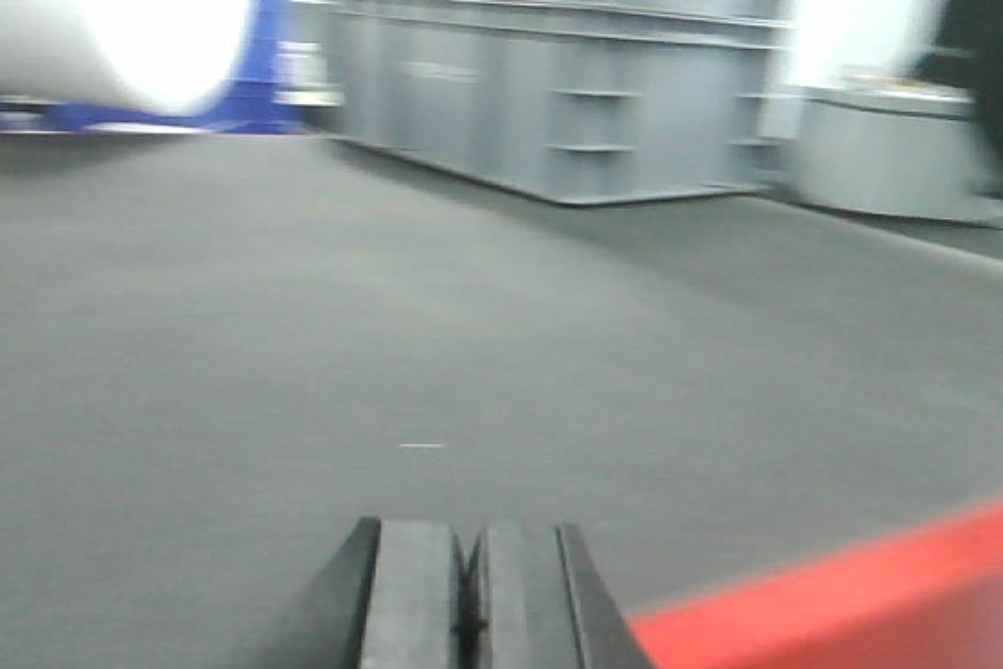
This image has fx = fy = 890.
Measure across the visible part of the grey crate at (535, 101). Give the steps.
Actual span ≈ 59.0 cm
Edge pixels: (345, 95), (758, 109)
Span in pixels = sqrt((758 - 345)^2 + (109 - 95)^2) = 413 px
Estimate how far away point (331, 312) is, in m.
0.609
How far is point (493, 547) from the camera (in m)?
0.104
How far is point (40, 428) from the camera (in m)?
0.412
